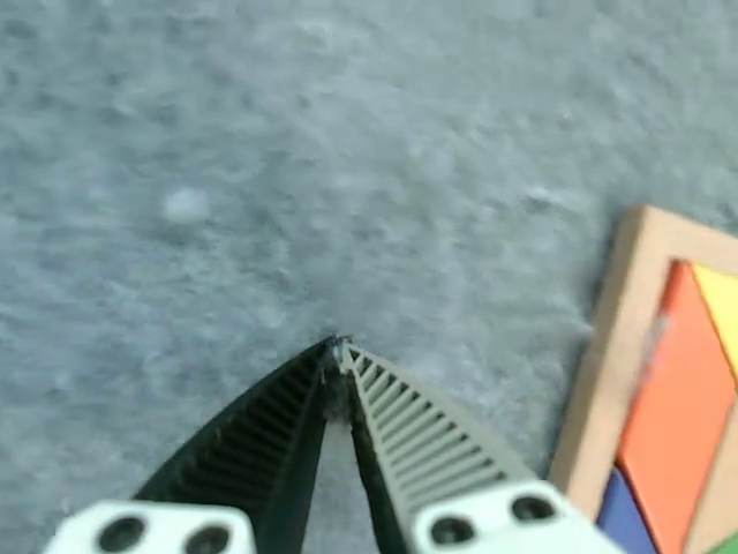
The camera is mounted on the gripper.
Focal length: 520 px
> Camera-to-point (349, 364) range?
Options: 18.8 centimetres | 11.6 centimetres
11.6 centimetres
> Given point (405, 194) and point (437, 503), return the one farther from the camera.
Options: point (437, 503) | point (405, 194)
point (405, 194)
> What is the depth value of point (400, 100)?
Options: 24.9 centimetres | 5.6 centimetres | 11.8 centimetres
11.8 centimetres
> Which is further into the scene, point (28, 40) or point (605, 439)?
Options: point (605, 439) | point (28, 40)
point (605, 439)
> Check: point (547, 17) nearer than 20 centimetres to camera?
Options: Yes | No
Yes
